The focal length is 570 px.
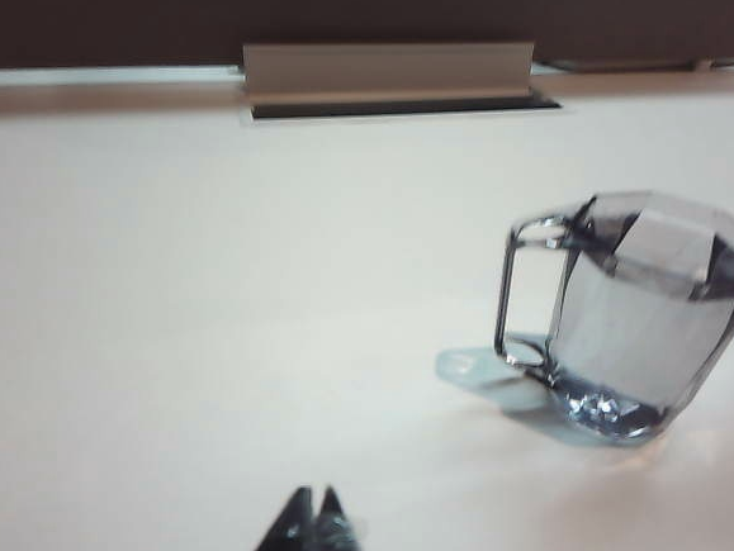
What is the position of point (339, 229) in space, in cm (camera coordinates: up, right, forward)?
(3.5, -2.1, 43.6)

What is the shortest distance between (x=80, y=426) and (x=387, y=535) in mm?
152

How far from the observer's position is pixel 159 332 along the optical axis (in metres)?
0.329

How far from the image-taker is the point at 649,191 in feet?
1.694

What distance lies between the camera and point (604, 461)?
268 mm

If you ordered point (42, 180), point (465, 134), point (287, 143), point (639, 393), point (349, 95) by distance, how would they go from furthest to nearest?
point (349, 95)
point (465, 134)
point (287, 143)
point (42, 180)
point (639, 393)

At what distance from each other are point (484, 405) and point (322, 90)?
0.515 m

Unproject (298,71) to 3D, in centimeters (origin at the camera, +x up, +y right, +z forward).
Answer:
(24.1, -8.1, 68.3)

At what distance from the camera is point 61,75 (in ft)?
2.242

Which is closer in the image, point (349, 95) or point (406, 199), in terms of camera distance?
point (406, 199)

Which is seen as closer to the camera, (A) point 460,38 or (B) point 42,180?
(B) point 42,180

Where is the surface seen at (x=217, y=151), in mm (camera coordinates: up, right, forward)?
(117, -141, 545)

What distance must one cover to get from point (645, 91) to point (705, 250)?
59.8cm

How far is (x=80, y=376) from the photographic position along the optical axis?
0.299 metres

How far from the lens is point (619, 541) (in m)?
0.235

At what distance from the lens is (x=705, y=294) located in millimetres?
224

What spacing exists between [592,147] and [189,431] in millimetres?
502

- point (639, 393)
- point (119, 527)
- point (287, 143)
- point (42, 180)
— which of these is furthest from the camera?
point (287, 143)

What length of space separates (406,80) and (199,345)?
1.682 feet

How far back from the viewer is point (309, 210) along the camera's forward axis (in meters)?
0.459

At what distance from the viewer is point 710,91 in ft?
2.598

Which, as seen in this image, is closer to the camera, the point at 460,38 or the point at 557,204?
the point at 557,204

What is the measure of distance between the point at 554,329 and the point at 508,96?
522mm
